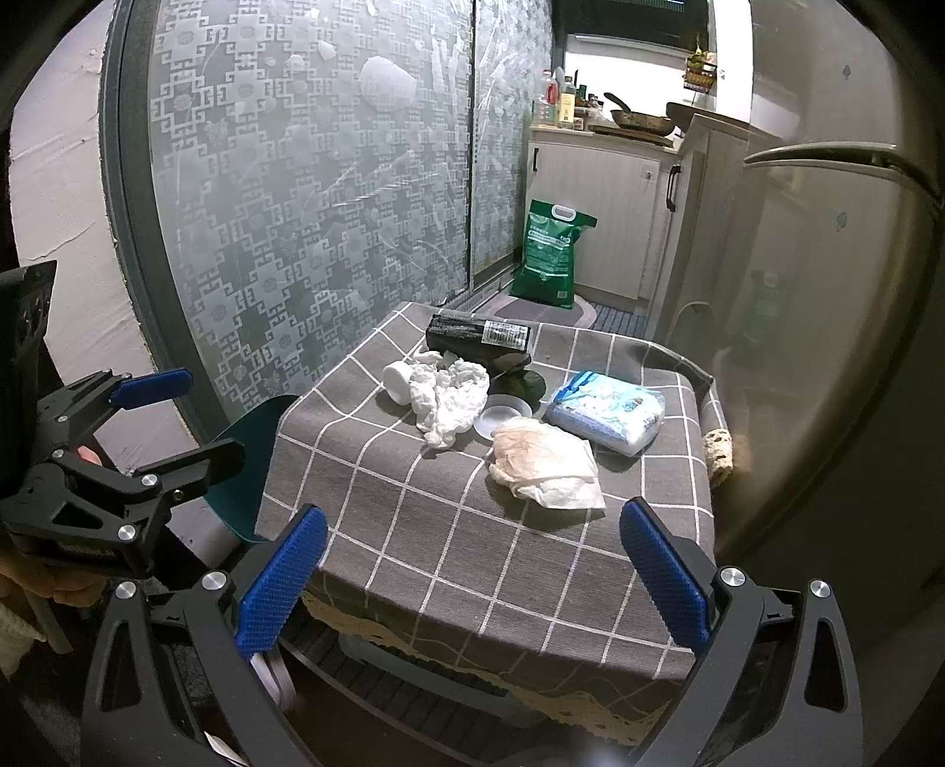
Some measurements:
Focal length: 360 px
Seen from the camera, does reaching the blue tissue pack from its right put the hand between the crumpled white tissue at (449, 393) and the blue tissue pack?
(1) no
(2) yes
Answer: (1)
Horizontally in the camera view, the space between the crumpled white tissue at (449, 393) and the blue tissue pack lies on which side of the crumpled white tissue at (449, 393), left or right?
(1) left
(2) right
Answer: (2)
